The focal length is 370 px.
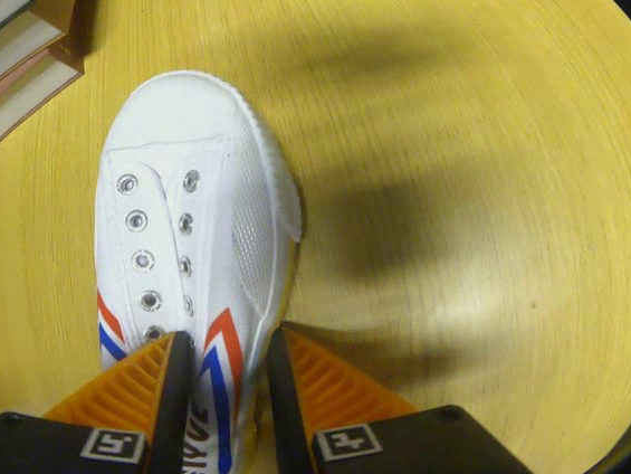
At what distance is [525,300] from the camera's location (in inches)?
5.67

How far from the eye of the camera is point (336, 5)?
171 mm

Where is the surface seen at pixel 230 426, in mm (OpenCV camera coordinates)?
(-28, 88, 125)

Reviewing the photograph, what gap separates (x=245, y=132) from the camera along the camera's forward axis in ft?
0.429

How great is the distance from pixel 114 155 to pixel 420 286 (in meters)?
0.148

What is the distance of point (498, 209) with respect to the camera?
14.9 centimetres

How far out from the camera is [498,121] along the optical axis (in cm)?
15.0

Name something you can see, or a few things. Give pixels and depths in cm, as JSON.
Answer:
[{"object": "wooden worktop", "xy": [457, 145], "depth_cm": 15.5}]

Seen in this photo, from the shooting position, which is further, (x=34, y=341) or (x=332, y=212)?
(x=34, y=341)

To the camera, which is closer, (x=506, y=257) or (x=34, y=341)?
(x=506, y=257)

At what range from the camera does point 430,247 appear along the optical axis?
156mm

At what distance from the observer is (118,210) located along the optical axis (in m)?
0.133

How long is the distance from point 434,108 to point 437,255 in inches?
3.00

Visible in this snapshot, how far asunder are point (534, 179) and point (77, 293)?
264 mm

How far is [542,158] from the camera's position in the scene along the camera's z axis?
0.145m

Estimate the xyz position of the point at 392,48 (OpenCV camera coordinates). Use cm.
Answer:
(4.5, -10.7, 16.3)

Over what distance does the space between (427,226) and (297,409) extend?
10.1cm

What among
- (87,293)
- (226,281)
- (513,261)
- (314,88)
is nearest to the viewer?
(226,281)
